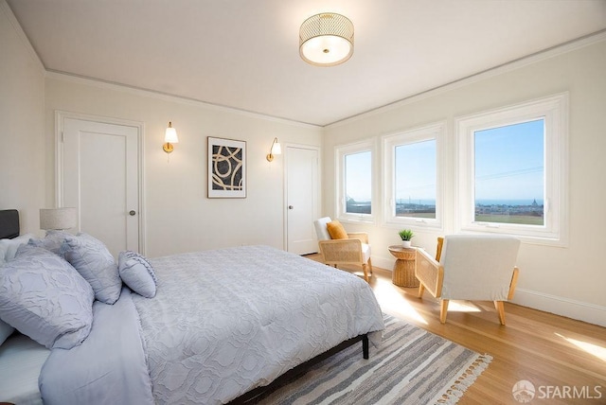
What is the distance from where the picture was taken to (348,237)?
4254mm

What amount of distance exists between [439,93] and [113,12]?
3706 millimetres

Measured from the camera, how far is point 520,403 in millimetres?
1533

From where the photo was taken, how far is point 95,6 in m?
2.04

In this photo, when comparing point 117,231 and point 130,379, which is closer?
point 130,379

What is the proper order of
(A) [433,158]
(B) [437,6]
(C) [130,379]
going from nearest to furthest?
(C) [130,379], (B) [437,6], (A) [433,158]

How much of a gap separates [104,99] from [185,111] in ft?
3.13

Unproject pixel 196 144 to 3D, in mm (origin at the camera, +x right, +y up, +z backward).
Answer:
(-1626, 889, -3998)

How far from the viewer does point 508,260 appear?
2322mm

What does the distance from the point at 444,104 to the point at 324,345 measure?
11.3 ft

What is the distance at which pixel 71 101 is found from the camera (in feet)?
10.3

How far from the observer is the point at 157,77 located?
10.5 ft

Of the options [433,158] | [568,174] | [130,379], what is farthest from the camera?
[433,158]

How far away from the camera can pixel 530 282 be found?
284cm

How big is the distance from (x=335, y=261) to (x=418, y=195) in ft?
5.32

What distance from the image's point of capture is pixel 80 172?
10.5ft

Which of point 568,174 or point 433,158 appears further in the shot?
point 433,158

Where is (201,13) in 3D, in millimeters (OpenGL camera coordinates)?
(-825, 1531, -2123)

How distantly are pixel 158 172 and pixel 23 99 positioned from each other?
150 cm

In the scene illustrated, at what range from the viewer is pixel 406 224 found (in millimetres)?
4023

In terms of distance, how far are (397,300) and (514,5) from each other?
2.90 meters

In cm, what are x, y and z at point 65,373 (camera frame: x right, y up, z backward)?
(-87, -63, -96)
